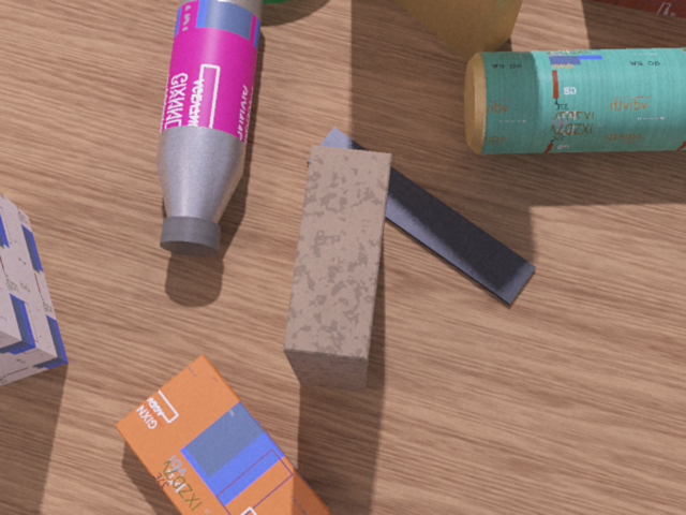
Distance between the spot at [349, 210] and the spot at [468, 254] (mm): 131 millimeters
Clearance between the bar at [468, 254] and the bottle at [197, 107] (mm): 35 millimeters
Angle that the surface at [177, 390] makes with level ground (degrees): 0 deg
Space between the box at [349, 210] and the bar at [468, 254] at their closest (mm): 6 millimeters
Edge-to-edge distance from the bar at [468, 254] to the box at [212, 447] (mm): 118 millimeters
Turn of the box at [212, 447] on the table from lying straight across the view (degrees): 50 deg
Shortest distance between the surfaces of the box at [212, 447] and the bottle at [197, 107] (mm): 54 millimeters
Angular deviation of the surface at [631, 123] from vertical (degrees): 40 deg
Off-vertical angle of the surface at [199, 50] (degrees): 82 deg
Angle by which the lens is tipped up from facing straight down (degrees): 14 deg
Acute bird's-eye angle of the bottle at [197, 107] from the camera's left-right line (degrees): 85 deg
